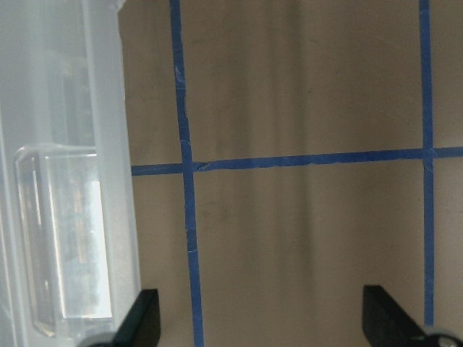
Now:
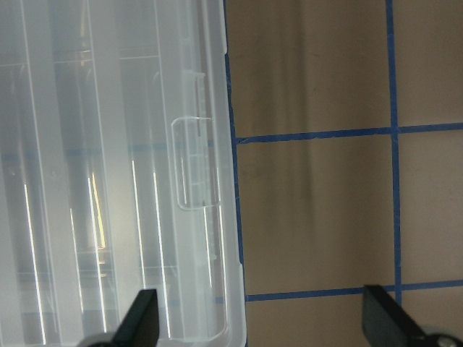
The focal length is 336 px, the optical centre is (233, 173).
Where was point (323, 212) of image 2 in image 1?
[322, 273]
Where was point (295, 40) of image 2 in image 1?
[282, 17]
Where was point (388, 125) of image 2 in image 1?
[420, 146]
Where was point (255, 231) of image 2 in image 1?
[221, 299]
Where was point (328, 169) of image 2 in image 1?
[330, 210]
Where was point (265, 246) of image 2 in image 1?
[235, 320]
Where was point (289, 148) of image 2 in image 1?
[272, 178]
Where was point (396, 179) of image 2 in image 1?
[430, 226]
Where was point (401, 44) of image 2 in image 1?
[441, 26]
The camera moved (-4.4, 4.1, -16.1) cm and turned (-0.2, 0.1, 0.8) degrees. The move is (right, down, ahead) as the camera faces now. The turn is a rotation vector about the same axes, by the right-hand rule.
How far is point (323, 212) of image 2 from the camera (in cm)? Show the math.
Same point in image 1: (322, 273)
Lens distortion: small
Without the rotation = (322, 273) rotated by (0.2, -0.1, -0.8) degrees = (323, 270)
Shift in y = 270 - 212 = 58 px
Pixels from centre = 270 - 173 = 97 px
Depth = (focal length × move down - pixels from centre × move ahead) / shift = (336 × 4.1 - 97 × (-16.1)) / 58 = (1377.6 - (-1561.7)) / 58 = 2939.3 / 58 = 50.7 cm
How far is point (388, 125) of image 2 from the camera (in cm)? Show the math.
Same point in image 1: (420, 146)
Lens distortion: small
Without the rotation = (420, 146) rotated by (0.2, -0.1, -0.8) degrees = (419, 142)
Shift in x = 419 - 388 = 31 px
Pixels from centre = 419 - 233 = 186 px
Depth = (focal length × move right - pixels from centre × move ahead) / shift = (336 × (-4.4) - 186 × (-16.1)) / 31 = (-1478.4 - (-2994.6)) / 31 = 1516.2 / 31 = 48.9 cm
